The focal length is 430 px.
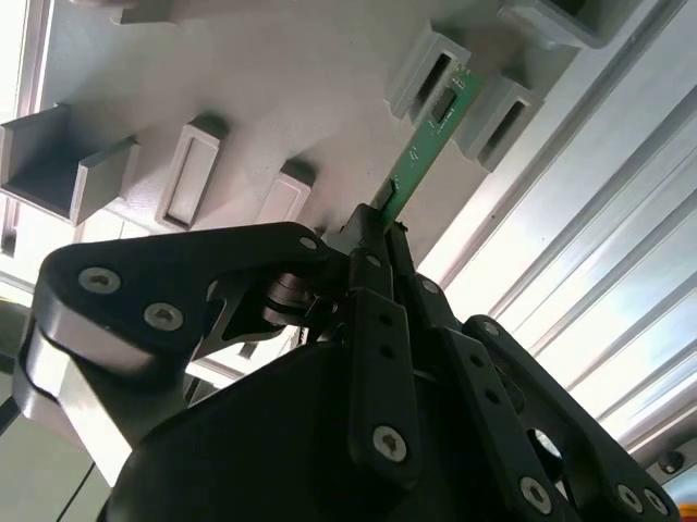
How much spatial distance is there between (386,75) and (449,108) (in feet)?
0.183

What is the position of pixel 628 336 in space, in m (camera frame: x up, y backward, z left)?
(-0.048, -0.261, -0.172)

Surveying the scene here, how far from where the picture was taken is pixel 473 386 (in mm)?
86

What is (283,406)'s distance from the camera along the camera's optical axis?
72mm

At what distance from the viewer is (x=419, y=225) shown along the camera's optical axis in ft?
0.740

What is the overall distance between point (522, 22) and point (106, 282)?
0.180 metres

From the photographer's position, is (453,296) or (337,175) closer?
(337,175)

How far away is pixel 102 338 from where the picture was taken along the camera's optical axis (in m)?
0.068

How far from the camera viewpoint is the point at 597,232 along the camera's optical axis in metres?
0.227

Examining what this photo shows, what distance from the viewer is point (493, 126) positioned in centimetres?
17.6

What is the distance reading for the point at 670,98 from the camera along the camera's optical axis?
0.628 ft

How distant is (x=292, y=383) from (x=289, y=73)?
156mm

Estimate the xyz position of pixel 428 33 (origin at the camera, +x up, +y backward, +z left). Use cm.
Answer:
(9.4, -17.9, -3.4)

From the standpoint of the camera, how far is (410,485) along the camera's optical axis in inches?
2.40

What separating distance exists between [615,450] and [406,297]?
0.203 ft

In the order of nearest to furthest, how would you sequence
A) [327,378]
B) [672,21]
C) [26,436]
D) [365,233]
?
[327,378] < [365,233] < [672,21] < [26,436]

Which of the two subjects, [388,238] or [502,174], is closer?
[388,238]

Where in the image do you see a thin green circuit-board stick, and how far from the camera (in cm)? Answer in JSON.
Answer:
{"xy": [427, 147], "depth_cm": 15.3}
